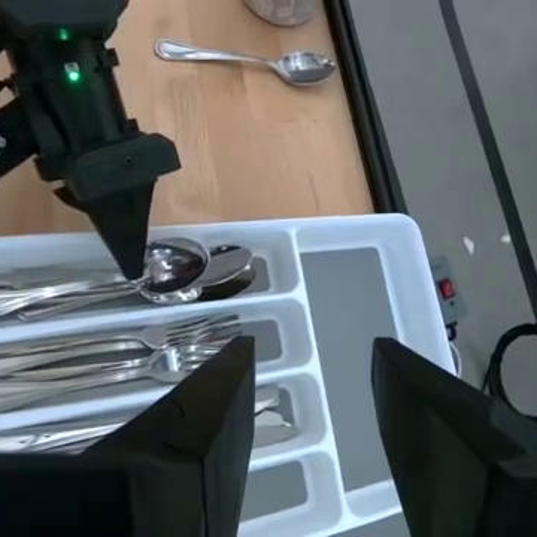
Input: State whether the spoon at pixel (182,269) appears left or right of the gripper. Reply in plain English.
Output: Pretty sure it's left.
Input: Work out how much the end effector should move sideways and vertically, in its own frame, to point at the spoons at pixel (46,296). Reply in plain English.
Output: You'd move 17.7 cm to the left and 8.7 cm down.
